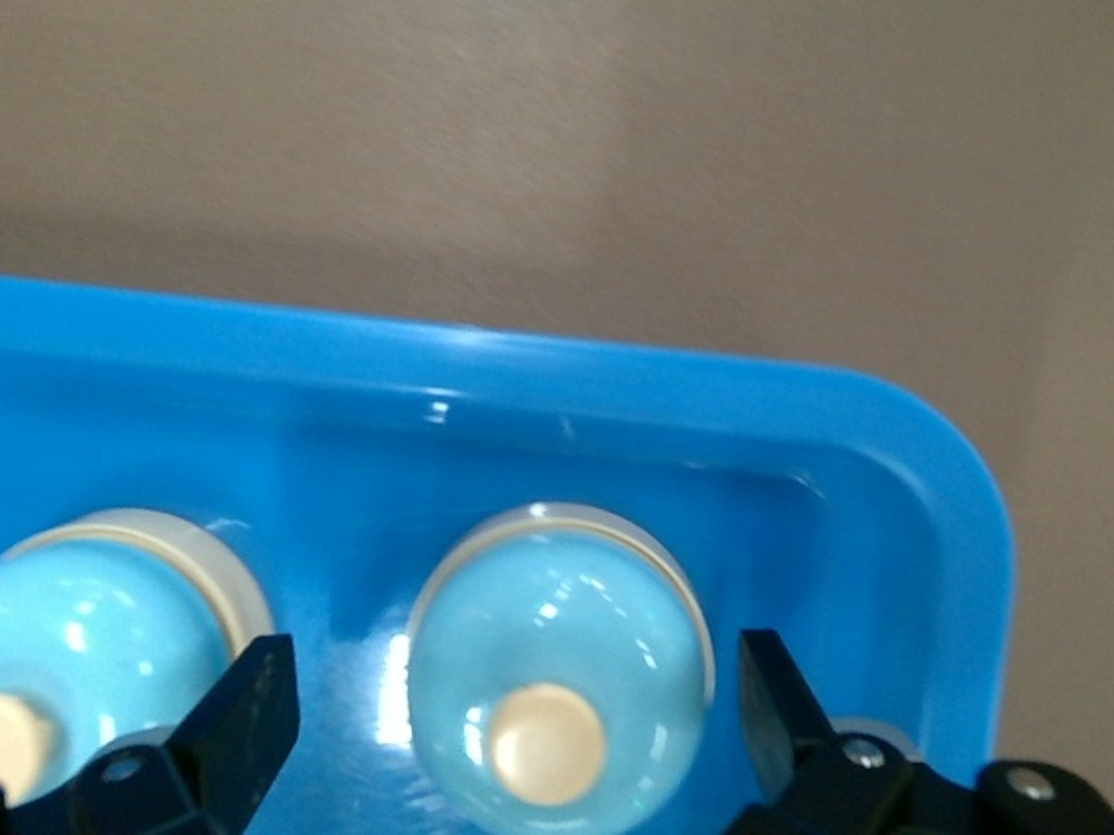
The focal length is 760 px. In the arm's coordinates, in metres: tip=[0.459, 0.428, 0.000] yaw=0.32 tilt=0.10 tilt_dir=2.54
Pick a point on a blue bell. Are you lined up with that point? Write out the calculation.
Blue bell: at (553, 679)
Where the gripper would land: (516, 644)
Error right in the picture ≈ 0.010 m
Error up in the picture ≈ 0.007 m (as if seen from straight overhead; perspective puts the point's pixel below the landing spot)
Picture right, in the arm's axes = (cos(yaw), sin(yaw)) = (cos(0.32), sin(0.32)) = (0.949, 0.315)
Picture up, in the arm's axes = (-sin(yaw), cos(yaw)) = (-0.315, 0.949)
Move = error right × picture right + error up × picture up = 0.010 × (0.949, 0.315) + 0.007 × (-0.315, 0.949) = (0.007, 0.010) m
New position = tip + move = (0.459, 0.428) + (0.007, 0.010) = (0.466, 0.438) m
Distance to move = √(0.007² + 0.010²) = 0.012 m
Lined up (within 0.02 m)? 0.012 < 0.02, so yes
